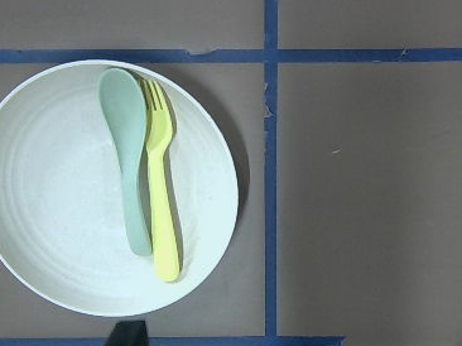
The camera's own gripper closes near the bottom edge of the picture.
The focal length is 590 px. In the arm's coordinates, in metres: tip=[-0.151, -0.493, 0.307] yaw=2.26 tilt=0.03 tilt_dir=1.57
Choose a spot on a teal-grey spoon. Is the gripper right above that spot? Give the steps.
Teal-grey spoon: at (129, 161)
Where the gripper would land: (295, 150)
Error right in the image ≈ -0.124 m
Error up in the image ≈ -0.001 m
Image right, in the arm's axes = (cos(yaw), sin(yaw)) = (cos(2.26), sin(2.26)) = (-0.636, 0.772)
Image up, in the arm's axes = (-sin(yaw), cos(yaw)) = (-0.772, -0.636)
Move = error right × image right + error up × image up = -0.124 × (-0.636, 0.772) + (-0.001) × (-0.772, -0.636) = (0.080, -0.095) m
Target = tip + move = (-0.151, -0.493) + (0.080, -0.095) = (-0.071, -0.588) m
Length of the move = √(0.080² + (-0.095)²) = 0.124 m
Lined up (within 0.02 m)? 0.124 ≥ 0.02, so no
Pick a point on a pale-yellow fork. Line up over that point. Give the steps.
Pale-yellow fork: at (160, 195)
Where the gripper would land: (295, 150)
Error right in the image ≈ -0.103 m
Error up in the image ≈ -0.029 m
Image right, in the arm's axes = (cos(yaw), sin(yaw)) = (cos(2.26), sin(2.26)) = (-0.636, 0.772)
Image up, in the arm's axes = (-sin(yaw), cos(yaw)) = (-0.772, -0.636)
Move = error right × image right + error up × image up = -0.103 × (-0.636, 0.772) + (-0.029) × (-0.772, -0.636) = (0.088, -0.061) m
Target = tip + move = (-0.151, -0.493) + (0.088, -0.061) = (-0.063, -0.554) m
Length of the move = √(0.088² + (-0.061)²) = 0.107 m
Lined up already (within 0.02 m)? 0.107 ≥ 0.02, so no
